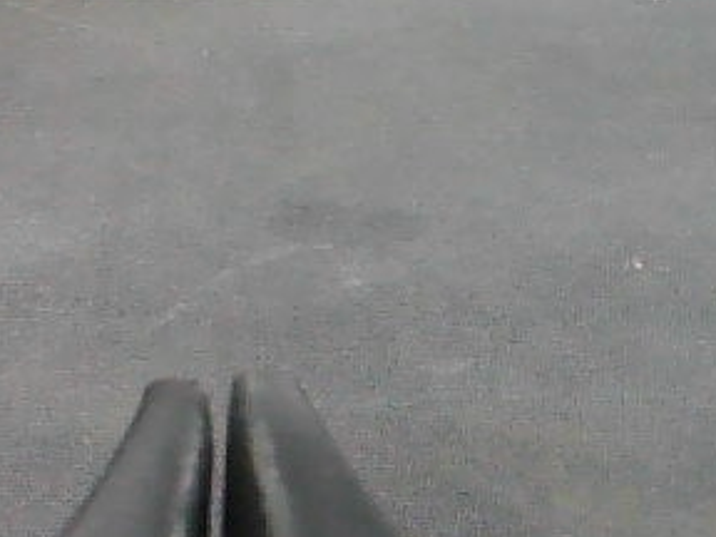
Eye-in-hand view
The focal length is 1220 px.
Query: What is the true 3D distance from point (165, 396) to point (408, 130) (cm)? No need to be exact.
Result: 55 cm
Query: Tell me how far into the scene point (239, 242) sits, measured from the camera. In cm, please. No need to be exact.
Result: 53 cm
Query: What distance separates point (207, 441) from the camera (cm)? No need to be exact.
Result: 10 cm
Query: By what amount is point (160, 11) deeper than point (684, 486) (cm)? No need to be exact.
Result: 41 cm
Query: Which is closer: point (408, 130), point (58, 495)?
Result: point (58, 495)
Query: distance camera point (165, 396)
In cm, please. No need to be exact.
Result: 11 cm
Query: What's the spatial distance between point (684, 486) and point (207, 441) (cm)? No need to be exact.
Result: 33 cm
